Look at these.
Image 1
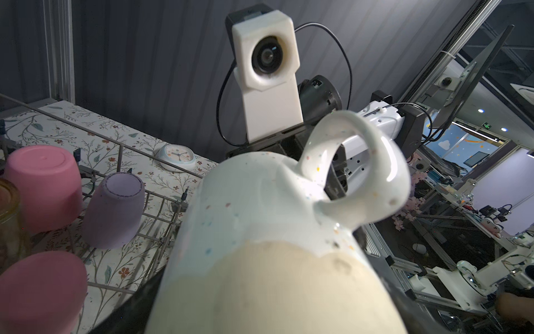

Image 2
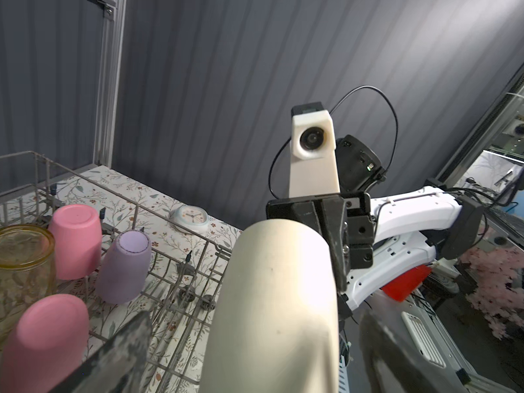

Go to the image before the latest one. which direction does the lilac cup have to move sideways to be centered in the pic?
Right

